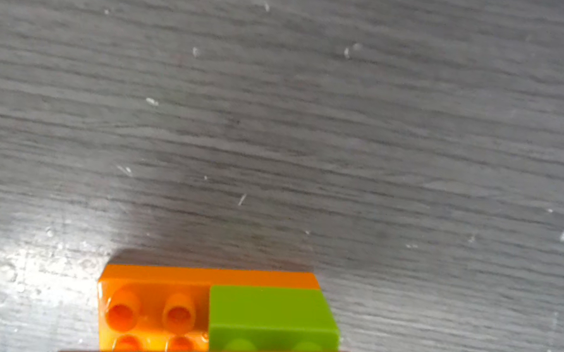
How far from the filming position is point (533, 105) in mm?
125

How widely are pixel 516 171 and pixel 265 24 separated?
0.258 feet

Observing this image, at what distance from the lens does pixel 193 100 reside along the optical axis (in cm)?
11.3

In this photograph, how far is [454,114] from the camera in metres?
0.12

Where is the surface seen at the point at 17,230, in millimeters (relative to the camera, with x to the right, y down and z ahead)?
(-79, 15, 115)

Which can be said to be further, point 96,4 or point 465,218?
point 465,218

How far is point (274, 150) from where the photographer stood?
0.12 meters

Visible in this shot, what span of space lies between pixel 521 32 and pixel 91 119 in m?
0.11

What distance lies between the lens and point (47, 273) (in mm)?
119

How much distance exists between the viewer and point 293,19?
4.38 inches

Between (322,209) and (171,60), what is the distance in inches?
2.25

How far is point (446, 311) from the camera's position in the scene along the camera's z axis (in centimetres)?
13.8

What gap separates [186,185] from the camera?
0.12 metres

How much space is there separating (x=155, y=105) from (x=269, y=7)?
0.125 ft

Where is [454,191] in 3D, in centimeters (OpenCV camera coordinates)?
(4.7, 0.4, 12.8)

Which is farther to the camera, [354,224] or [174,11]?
[354,224]

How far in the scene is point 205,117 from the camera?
0.375ft

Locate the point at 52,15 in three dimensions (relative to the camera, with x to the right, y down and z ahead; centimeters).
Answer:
(-6.0, -3.9, 10.3)

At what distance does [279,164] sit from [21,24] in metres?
0.08

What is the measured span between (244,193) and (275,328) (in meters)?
0.04
